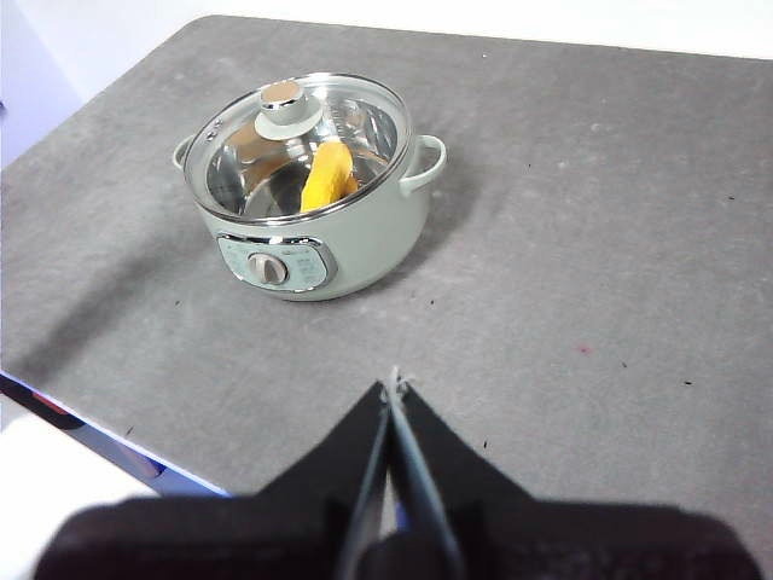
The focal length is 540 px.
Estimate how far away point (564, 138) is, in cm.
69.4
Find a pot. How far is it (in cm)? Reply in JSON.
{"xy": [245, 166], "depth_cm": 62.3}
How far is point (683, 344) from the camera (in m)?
0.495
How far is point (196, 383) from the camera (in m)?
0.557
